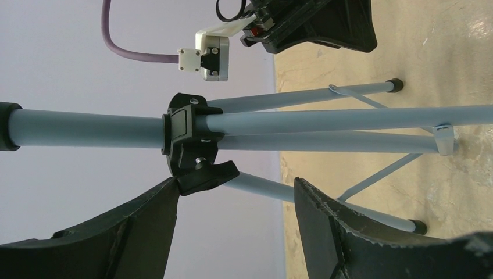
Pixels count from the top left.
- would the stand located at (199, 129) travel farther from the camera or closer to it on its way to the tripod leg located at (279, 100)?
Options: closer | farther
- farther
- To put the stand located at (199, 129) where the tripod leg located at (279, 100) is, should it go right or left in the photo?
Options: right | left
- right
